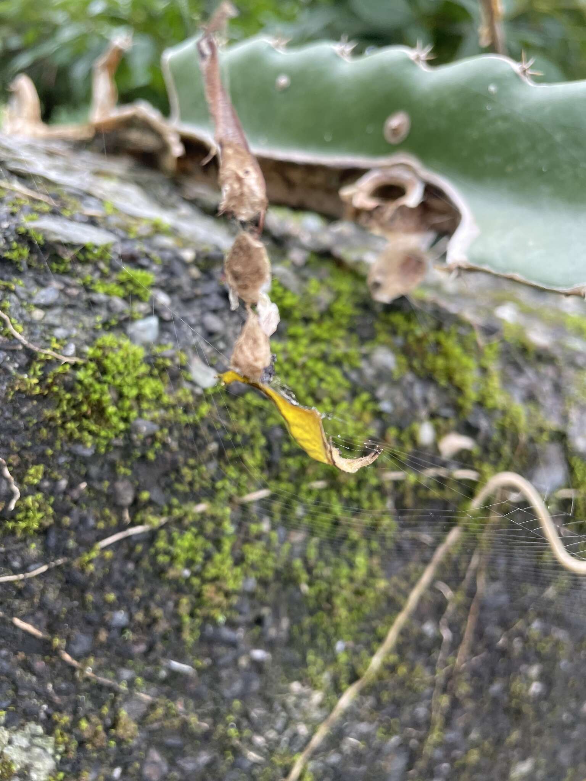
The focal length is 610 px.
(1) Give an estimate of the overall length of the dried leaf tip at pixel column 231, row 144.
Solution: 4.5 centimeters
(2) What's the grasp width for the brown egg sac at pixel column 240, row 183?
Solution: 0.9 centimeters
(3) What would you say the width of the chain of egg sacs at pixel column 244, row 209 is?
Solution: 1.0 centimeters
